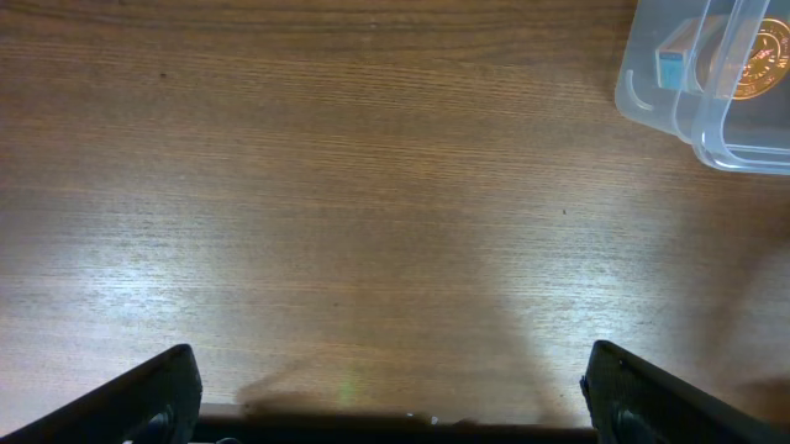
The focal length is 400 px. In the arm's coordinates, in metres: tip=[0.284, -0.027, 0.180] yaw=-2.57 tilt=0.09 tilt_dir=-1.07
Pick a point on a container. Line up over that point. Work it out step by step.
Container: at (704, 84)
Spot straight below the gripper: (394, 172)
Error right in the picture: about 0.129 m
Error up in the picture: about 0.061 m
Picture right, in the arm's axes = (cos(yaw), sin(yaw)) = (cos(-2.57), sin(-2.57)) = (-0.841, -0.541)
Picture up, in the arm's axes = (-sin(yaw), cos(yaw)) = (0.541, -0.841)
Move = error right * picture right + error up * picture up = 0.129 * (-0.841, -0.541) + 0.061 * (0.541, -0.841) = (-0.075, -0.121) m
New position = tip + move = (0.284, -0.027) + (-0.075, -0.121) = (0.209, -0.148) m
Length of the move = sqrt((-0.075)^2 + (-0.121)^2) = 0.142 m
Already lined up (within 0.02 m)? 0.142 >= 0.02, so no
